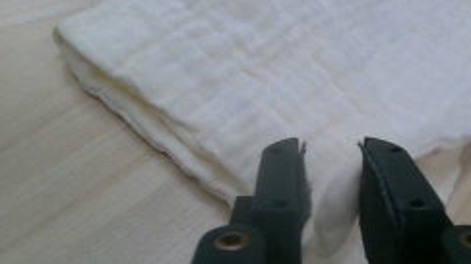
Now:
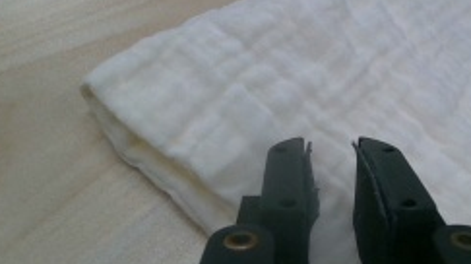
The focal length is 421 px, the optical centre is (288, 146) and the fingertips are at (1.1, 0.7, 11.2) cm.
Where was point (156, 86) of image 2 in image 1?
[110, 29]
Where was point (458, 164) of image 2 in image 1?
[355, 106]
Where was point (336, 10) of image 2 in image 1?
out of view
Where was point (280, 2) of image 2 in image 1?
out of view
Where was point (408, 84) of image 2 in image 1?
[322, 44]
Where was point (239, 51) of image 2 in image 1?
[182, 9]
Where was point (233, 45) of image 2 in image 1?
[178, 4]
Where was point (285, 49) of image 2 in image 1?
[220, 9]
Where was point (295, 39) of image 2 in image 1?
[228, 3]
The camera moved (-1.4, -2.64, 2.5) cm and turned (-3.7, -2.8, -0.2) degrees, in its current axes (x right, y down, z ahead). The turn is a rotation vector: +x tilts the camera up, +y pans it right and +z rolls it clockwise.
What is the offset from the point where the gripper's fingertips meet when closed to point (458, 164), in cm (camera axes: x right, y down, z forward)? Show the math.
Match in image 1: (355, 106)
Lens distortion: small
With the camera's turn undone = (355, 106) rotated by (3.7, 2.8, 0.2) degrees = (377, 78)
Shift in y = 78 - 164 = -86 px
Pixels from centre = 78 - 146 = -68 px
Depth = (focal length × move down - pixels from centre × move ahead) / shift = (421 × (-2.64) - (-68) × 2.5) / (-86) = (-1111.44 - (-170)) / (-86) = -941.44 / (-86) = 10.9 cm
Right of the camera = (x - centre x) × depth / focal length = (458 - 288) × 10.9 / 421 = 4.4 cm
Down from the camera = (y - centre y) × depth / focal length = (164 - 146) × 10.9 / 421 = 0.5 cm
Offset = (right, down, depth) - fingertips = (4.4, 0.5, 10.9) - (1.1, 0.7, 11.2) = (3.3, -0.2, -0.3) cm
Would closing now pinch that exact spot? maybe
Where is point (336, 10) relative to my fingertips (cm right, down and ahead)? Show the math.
Match in image 1: out of view, so can't triangulate
Estimated depth ≈ 14.5 cm
Right of the camera = (x - centre x) × depth / focal length = (336 - 288) × 14.5 / 421 = 1.7 cm
Down from the camera = (y - centre y) × depth / focal length = (10 - 146) × 14.5 / 421 = -4.7 cm
Offset = (right, down, depth) - fingertips = (1.7, -4.7, 14.5) - (1.1, 0.7, 11.2) = (0.6, -5.4, 3.3) cm
Would closing now pinch that exact spot? no
